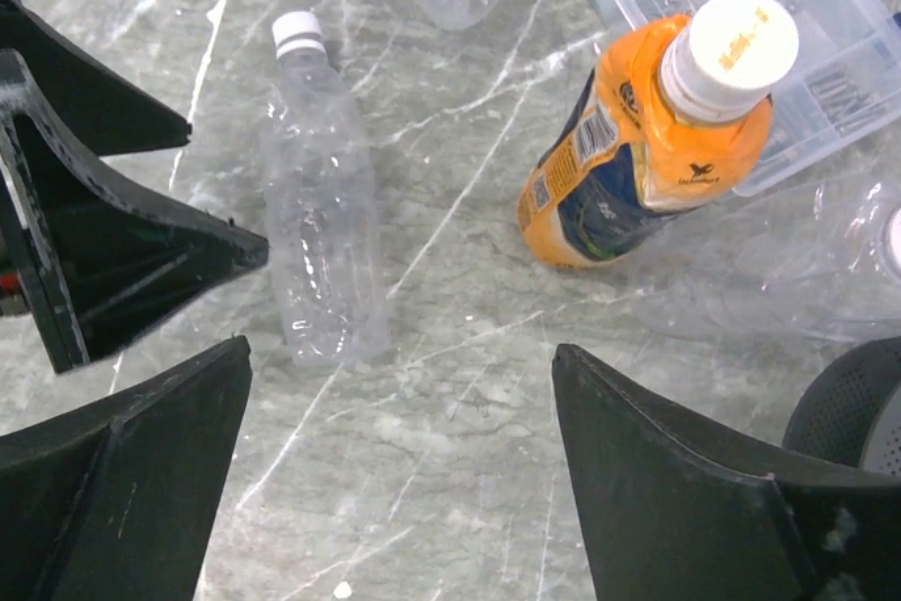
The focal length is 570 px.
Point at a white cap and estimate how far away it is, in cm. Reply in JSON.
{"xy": [728, 59], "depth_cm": 15.3}
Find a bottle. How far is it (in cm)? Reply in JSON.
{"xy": [659, 145], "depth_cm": 17.9}
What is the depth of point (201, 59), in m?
0.387
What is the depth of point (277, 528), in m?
0.347
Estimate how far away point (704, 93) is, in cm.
15.9
